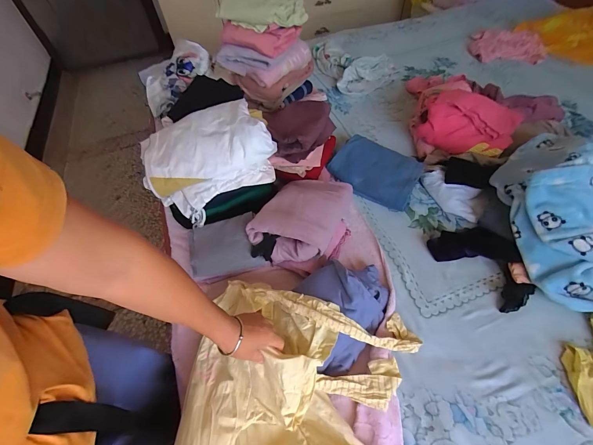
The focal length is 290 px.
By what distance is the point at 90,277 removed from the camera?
28.5 centimetres

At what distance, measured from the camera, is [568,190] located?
65.7 cm

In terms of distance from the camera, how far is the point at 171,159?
2.464 feet

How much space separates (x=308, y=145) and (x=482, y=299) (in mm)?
586

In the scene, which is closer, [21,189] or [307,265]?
[21,189]

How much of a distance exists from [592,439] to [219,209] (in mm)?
941

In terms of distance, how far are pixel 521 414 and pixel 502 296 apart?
0.249 meters

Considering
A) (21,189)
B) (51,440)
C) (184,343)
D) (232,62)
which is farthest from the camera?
(232,62)

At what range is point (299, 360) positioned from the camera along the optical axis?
19.80 inches

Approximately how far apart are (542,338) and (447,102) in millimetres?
689

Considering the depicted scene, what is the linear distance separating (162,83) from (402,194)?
1.003 metres

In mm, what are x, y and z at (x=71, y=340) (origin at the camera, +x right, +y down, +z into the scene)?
(-316, 166, 407)

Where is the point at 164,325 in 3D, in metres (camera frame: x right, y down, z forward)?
(-0.558, 0.437, 1.225)

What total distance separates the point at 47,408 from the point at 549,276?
36.48 inches

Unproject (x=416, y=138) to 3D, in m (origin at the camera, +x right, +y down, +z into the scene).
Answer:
(0.422, -0.295, 1.021)

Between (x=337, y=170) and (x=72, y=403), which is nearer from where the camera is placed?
(x=72, y=403)

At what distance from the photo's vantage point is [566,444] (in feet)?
1.789

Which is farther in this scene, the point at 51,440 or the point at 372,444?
the point at 372,444

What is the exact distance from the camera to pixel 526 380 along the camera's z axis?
60.3 cm

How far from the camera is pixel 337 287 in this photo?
2.063 ft

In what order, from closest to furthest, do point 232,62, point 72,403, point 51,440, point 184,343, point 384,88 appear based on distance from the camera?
point 51,440 → point 72,403 → point 184,343 → point 232,62 → point 384,88

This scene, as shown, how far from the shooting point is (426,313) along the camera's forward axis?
688 millimetres

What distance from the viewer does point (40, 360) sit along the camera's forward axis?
1.114 feet
